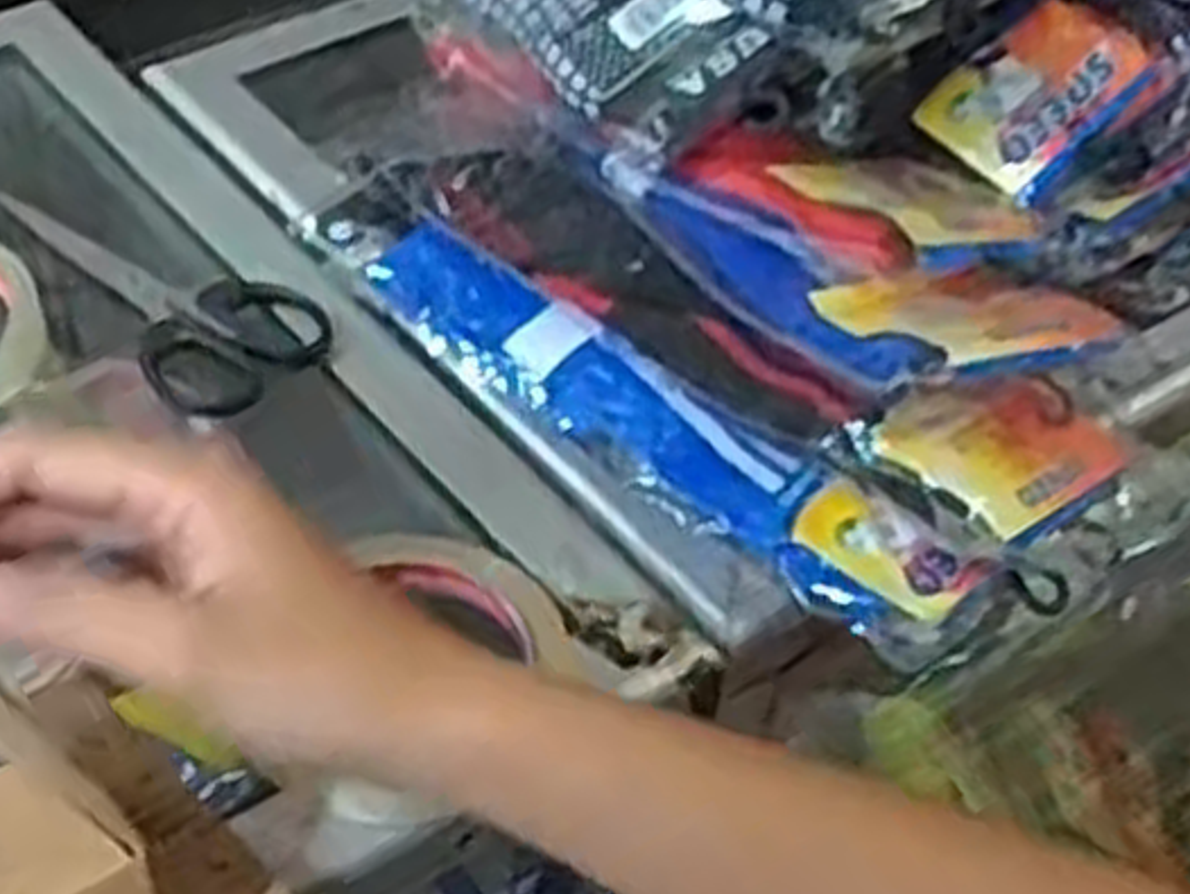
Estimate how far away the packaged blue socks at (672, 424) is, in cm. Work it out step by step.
Edge pixels: (320, 218), (980, 634)
True span ≈ 25.3 cm
Span in the image = sqrt((980 - 320)^2 + (634 - 218)^2) = 780 px
Focal length ≈ 1680 px
Distance from the camera = focal length * true span / span in the image = 1680 * 25.3 / 780 = 54.5 cm
